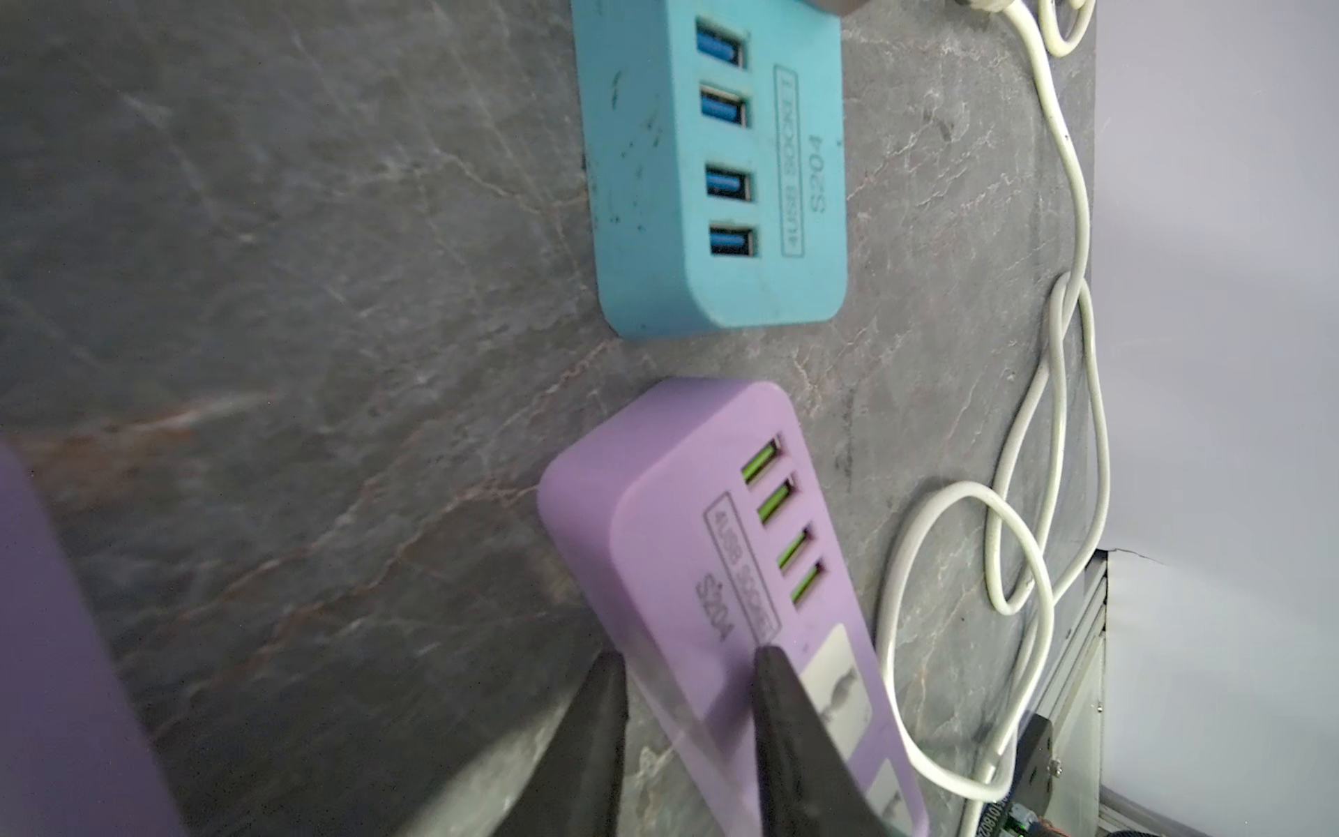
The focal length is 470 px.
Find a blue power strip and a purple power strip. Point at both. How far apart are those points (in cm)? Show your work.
Blue power strip: at (708, 79), depth ≈ 8.1 cm
Purple power strip: at (657, 498), depth ≈ 8.1 cm
Gap in the image plane ≈ 6.8 cm
Depth gap = 8.1 − 8.1 = 0.0 cm
Distance = √(gap in the image plane² + depth gap²) = √(6.8² + 0.0²) = 6.8 cm
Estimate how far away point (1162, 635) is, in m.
0.47
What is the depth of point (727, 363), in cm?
13.0
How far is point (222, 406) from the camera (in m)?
0.07
